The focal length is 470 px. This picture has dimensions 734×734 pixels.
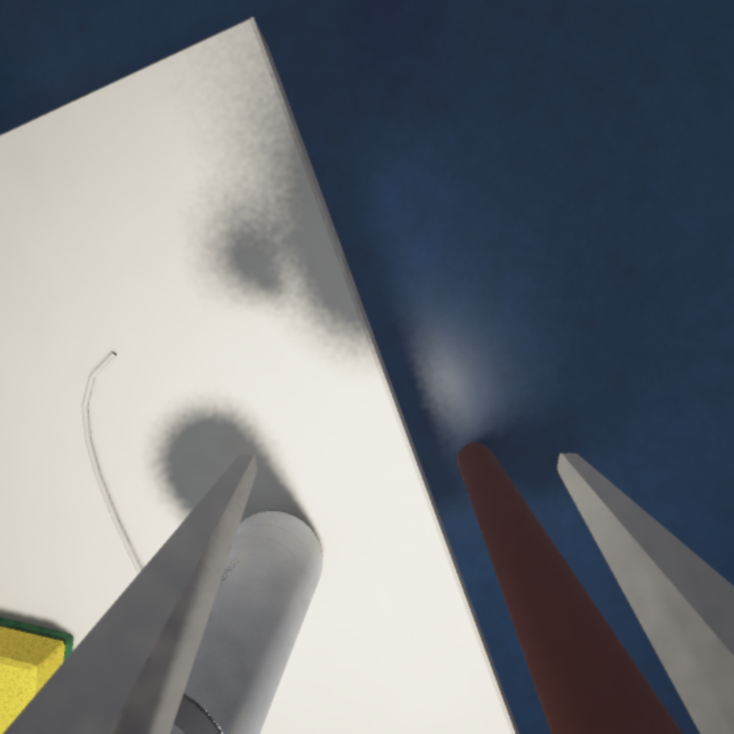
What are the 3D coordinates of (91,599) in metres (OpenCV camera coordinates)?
(-0.158, 0.133, 0.271)

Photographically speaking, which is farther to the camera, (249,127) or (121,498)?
(121,498)

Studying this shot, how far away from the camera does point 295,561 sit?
0.707 ft

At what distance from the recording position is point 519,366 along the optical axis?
3.799 ft

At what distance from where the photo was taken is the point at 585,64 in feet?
3.609

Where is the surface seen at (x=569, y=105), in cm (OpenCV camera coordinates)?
(47.5, -61.3, 110.9)

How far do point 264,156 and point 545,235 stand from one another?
1.031m

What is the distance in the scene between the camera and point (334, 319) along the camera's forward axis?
24.7 cm

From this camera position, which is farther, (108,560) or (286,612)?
(108,560)

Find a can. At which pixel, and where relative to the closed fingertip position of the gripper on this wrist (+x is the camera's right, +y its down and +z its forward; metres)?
(252, 625), offset (-0.051, 0.062, 0.024)

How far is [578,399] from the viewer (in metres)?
1.149

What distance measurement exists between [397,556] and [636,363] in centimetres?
108.6

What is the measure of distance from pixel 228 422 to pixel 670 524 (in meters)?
1.255

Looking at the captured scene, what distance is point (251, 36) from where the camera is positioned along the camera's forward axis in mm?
242

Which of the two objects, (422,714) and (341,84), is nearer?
(422,714)

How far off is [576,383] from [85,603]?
1106mm

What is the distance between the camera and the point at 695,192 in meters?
1.094

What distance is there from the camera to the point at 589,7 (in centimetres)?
109.1
